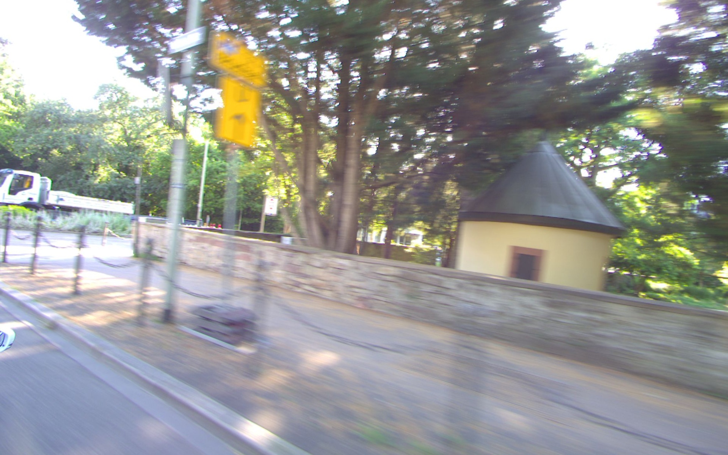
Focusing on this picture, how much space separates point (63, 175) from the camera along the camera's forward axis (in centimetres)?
3208

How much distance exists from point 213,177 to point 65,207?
11022 mm

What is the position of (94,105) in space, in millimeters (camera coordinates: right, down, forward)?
(-22685, -10602, 31292)

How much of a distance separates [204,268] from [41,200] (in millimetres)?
18582

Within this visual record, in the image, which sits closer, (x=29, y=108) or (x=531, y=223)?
(x=531, y=223)

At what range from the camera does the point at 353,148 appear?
317 inches

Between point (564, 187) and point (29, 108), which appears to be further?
point (29, 108)

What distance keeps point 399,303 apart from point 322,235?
3203mm

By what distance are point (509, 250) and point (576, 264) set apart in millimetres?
1549

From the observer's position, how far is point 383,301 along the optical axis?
6566 mm

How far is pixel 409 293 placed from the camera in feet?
20.6

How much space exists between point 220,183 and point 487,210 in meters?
26.5

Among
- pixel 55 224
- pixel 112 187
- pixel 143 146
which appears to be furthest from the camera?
pixel 143 146

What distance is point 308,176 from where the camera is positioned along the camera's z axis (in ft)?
29.7

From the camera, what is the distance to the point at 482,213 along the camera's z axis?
9.75m

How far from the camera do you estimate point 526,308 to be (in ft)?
17.3

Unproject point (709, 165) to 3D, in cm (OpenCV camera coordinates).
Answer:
(497, -100, 540)

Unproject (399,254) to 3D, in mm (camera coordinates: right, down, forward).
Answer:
(2265, 1123, 25240)

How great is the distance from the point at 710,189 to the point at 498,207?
4322 millimetres

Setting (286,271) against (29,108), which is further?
(29,108)

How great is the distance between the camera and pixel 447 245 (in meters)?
24.9

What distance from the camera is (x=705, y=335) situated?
4.20 metres

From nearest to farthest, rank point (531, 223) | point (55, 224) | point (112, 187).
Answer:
point (531, 223)
point (55, 224)
point (112, 187)
